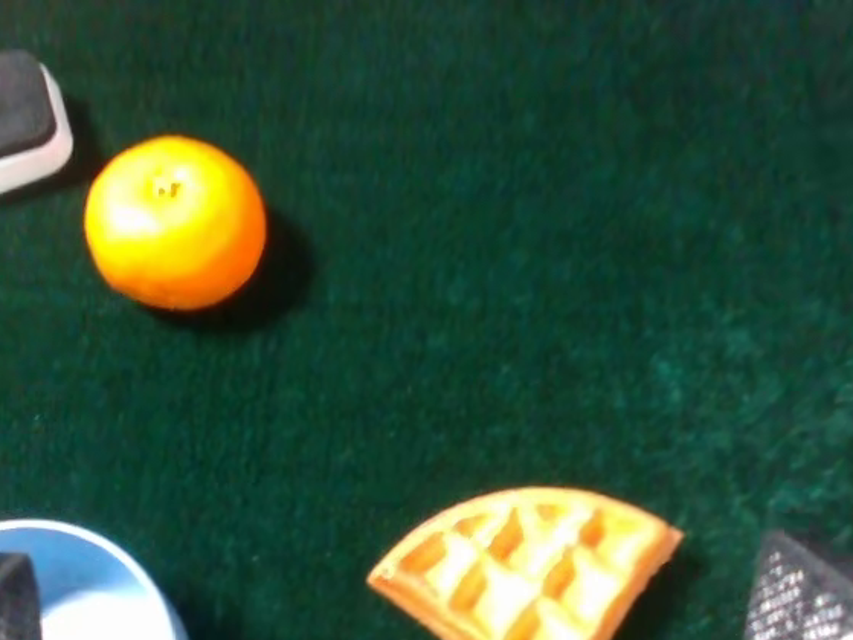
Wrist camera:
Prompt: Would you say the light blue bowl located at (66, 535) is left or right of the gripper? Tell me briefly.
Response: Easy: left.

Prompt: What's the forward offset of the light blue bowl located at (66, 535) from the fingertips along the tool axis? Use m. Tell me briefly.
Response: 0.180 m forward.

